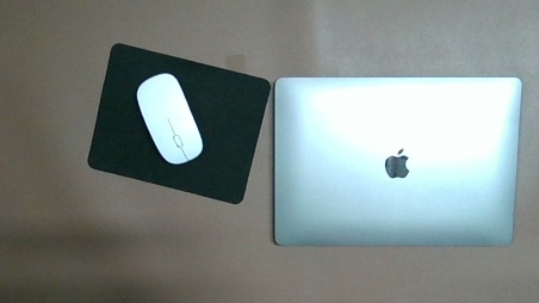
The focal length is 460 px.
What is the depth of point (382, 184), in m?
0.58
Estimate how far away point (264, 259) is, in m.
0.61
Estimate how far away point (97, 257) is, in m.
0.61
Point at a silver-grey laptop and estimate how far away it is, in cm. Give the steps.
Position in the image: (396, 161)
Edge pixels: (274, 161), (516, 161)
Span in the image = 516 - 274 = 242 px
Physical span ≈ 30.1 cm
Distance = focal length × physical span / span in the image = 460 × 30.1 / 242 = 57.2 cm
